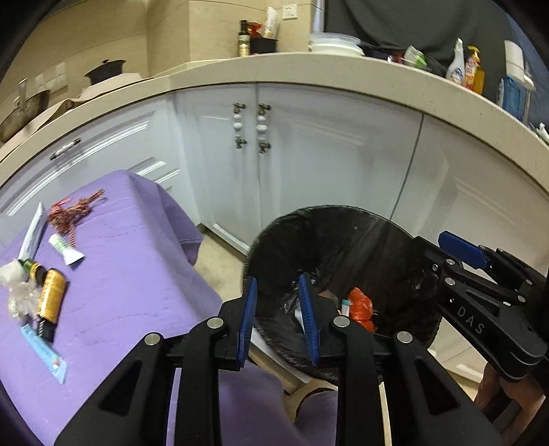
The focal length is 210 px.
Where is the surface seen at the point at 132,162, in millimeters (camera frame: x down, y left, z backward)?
(-237, 498, -569)

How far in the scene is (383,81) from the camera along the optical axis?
8.53 inches

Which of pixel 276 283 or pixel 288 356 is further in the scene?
pixel 276 283

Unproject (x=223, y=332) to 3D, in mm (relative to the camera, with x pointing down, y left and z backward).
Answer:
(40, 22, -75)

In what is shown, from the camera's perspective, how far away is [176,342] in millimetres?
72

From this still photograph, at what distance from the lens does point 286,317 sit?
33.3cm

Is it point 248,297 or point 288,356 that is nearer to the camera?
point 248,297

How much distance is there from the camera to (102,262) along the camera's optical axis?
153 millimetres

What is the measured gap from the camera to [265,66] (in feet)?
1.025

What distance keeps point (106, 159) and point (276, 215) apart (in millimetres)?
587

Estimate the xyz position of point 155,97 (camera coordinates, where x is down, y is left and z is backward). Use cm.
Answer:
(-44.7, 41.0, -51.1)

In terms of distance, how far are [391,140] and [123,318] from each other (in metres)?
0.411

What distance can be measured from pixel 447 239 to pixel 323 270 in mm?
245

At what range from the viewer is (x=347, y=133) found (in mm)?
334

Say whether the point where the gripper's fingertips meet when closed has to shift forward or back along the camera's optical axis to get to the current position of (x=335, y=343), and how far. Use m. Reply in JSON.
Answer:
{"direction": "back", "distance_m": 0.060}

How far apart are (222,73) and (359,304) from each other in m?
0.567

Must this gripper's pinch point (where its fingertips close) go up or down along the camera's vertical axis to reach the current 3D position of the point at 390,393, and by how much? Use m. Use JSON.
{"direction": "down", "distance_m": 0.024}

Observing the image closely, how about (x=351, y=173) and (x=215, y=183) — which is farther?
(x=215, y=183)

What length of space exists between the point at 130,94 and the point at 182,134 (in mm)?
270

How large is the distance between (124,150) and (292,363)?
29.08 inches

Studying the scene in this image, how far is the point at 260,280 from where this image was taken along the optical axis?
0.284 metres

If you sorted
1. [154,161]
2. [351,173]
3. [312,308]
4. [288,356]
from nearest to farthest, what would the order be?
[312,308] → [288,356] → [351,173] → [154,161]

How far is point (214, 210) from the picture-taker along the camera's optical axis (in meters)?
0.820

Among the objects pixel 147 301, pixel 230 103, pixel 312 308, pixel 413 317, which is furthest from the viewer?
pixel 230 103

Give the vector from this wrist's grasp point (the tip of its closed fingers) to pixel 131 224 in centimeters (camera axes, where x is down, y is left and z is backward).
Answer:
(-4.3, 16.7, -6.7)

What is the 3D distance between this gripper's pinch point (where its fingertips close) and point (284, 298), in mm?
255

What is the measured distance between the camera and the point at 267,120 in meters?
0.420
